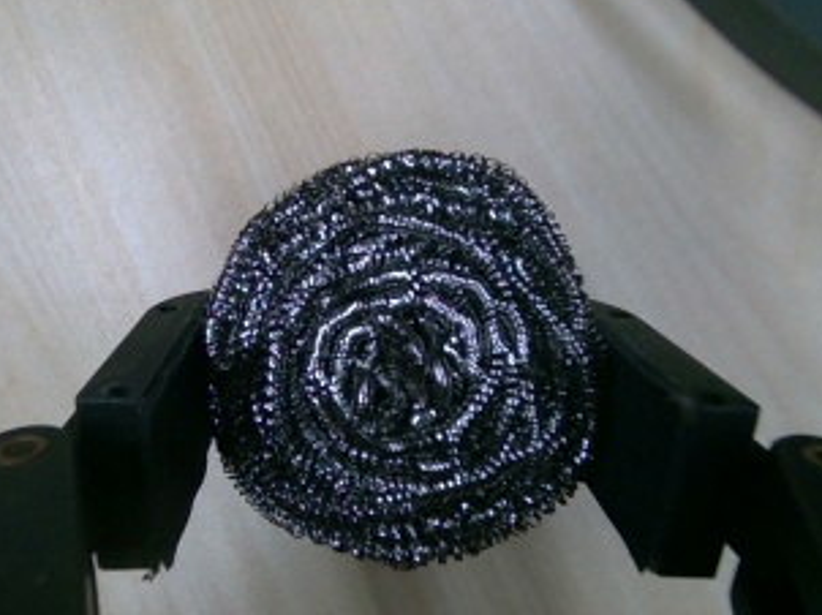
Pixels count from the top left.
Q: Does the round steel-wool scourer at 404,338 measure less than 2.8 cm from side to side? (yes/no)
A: no
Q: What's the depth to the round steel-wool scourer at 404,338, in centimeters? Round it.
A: Roughly 7 cm from the viewpoint.
